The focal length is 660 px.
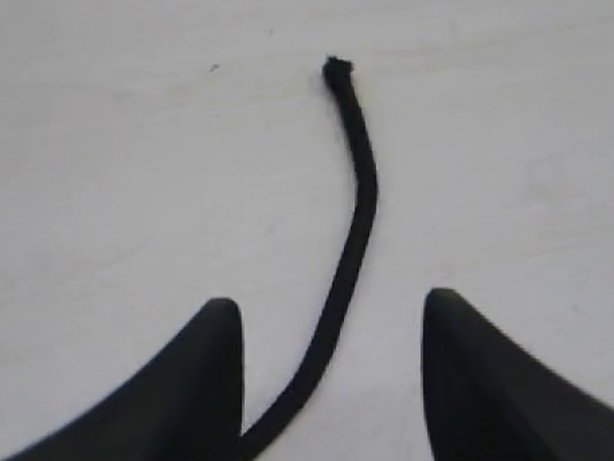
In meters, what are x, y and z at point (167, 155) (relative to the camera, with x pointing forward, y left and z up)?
(0.235, 0.050, 0.027)

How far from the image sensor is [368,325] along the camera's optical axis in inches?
8.31

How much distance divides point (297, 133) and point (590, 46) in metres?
0.121

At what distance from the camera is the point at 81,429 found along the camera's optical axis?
7.7 cm

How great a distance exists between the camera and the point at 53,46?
253 mm

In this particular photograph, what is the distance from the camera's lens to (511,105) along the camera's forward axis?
0.244 metres

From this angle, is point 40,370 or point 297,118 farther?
point 297,118

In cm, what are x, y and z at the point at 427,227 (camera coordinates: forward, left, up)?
(22.5, -4.1, 0.1)

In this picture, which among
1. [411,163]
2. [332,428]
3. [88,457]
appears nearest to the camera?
[88,457]

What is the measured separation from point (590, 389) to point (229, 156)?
13.8cm

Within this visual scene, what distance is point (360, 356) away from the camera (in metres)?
0.207

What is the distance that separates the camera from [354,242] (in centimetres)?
22.0

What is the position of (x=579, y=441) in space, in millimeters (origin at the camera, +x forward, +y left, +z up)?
(72, -29, -22)

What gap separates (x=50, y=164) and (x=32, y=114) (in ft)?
0.074

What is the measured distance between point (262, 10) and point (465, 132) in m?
0.094

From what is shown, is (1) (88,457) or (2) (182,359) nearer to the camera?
(1) (88,457)

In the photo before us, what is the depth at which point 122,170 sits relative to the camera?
232 mm

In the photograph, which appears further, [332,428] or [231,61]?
[231,61]

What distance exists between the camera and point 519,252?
22.1 centimetres

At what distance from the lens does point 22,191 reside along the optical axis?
22.8cm

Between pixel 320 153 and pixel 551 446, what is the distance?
0.567 ft

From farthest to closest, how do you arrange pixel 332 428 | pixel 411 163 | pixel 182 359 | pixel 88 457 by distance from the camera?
1. pixel 411 163
2. pixel 332 428
3. pixel 182 359
4. pixel 88 457

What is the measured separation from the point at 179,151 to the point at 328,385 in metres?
0.097
